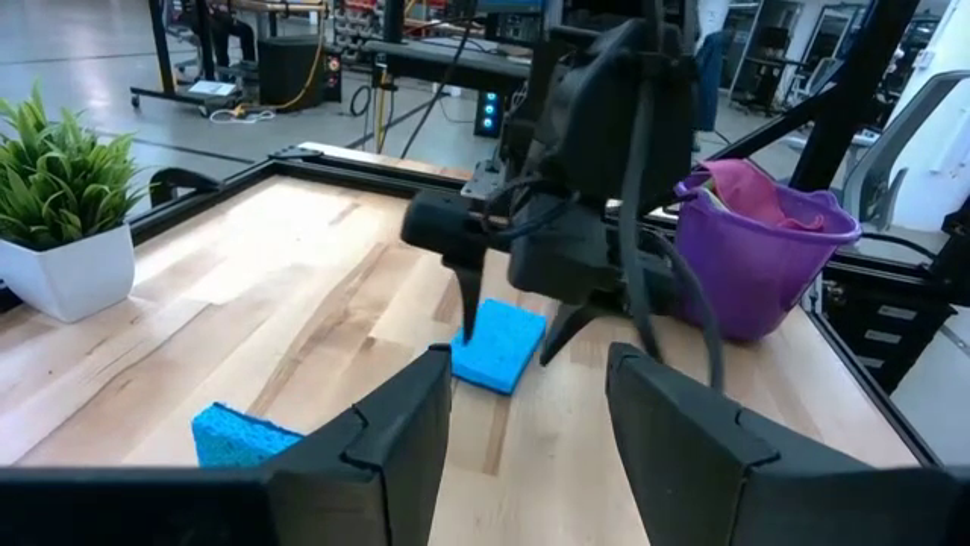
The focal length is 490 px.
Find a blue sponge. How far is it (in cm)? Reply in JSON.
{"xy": [237, 439], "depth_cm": 23.8}
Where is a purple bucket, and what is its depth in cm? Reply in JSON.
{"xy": [755, 263], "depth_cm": 43.4}
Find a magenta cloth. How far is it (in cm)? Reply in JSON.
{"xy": [746, 188], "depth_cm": 50.8}
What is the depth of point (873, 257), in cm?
69.9
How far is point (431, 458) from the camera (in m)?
0.081
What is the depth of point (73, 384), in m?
0.331
